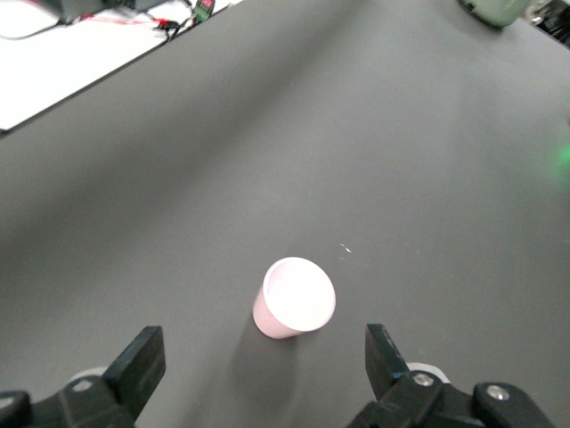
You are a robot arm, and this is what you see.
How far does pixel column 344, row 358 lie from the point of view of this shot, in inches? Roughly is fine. Around 16 inches
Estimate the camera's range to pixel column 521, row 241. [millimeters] Around 659 millimeters
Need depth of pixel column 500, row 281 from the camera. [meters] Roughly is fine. Around 0.58 meters
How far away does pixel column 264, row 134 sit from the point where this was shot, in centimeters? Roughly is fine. Around 56 centimeters
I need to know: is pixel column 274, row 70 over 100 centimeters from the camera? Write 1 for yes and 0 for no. 0
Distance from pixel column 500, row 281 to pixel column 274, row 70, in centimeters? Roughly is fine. Around 55 centimeters
